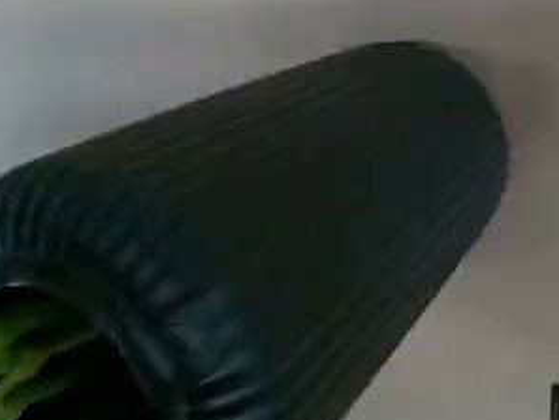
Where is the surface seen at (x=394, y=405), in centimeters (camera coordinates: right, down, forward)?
(5.7, 9.6, 36.5)

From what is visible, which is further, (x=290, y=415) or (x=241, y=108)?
(x=241, y=108)

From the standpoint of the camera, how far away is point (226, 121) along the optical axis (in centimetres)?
18.6

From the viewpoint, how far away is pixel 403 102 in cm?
23.1

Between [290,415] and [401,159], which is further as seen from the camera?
[401,159]

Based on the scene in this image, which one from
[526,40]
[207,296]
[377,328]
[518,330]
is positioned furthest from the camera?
[518,330]

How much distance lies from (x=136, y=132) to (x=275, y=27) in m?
0.168

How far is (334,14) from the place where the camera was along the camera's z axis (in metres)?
0.312

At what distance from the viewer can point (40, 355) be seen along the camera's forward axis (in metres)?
0.159

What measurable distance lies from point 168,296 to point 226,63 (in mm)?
222

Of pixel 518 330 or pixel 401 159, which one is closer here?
pixel 401 159

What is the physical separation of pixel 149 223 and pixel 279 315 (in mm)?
32

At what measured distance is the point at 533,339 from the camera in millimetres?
316

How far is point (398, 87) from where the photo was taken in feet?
0.784

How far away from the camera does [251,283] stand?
0.493ft

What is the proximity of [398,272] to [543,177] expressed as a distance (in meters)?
0.128

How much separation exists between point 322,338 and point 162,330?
0.035 m

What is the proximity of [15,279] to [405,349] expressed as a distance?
23.0 cm

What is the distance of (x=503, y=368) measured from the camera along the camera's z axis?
32.8 cm

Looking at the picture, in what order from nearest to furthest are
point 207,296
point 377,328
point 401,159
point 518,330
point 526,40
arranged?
point 207,296 < point 377,328 < point 401,159 < point 526,40 < point 518,330

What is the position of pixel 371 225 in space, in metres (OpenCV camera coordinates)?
(0.024, 0.004, 0.185)

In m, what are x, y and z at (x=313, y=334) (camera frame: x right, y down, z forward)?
(0.008, 0.026, 0.158)

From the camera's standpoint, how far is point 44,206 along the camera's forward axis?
0.508ft
